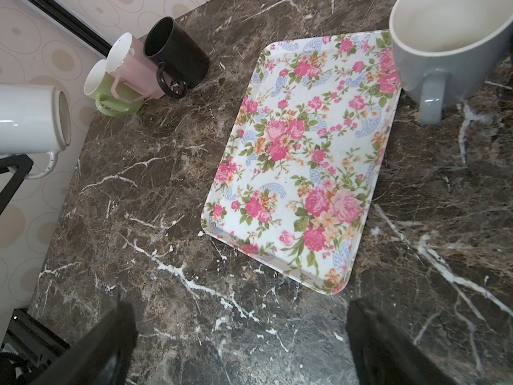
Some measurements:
If the grey mug at x=453, y=15 shifted slightly left in the frame, would the horizontal distance between the grey mug at x=453, y=15 and the pink mug at x=128, y=65 shrink?
yes
Picture this frame reflected across its vertical center line. On which side of the white mug at x=17, y=115, right or left, does the pink mug at x=128, y=65 land?
left
If the grey mug at x=453, y=15 were pushed sideways toward the image's nearest edge, would it go left or right?
right
In a per-half count of items, which half's total, right or left, does the white mug at x=17, y=115 add to?
left
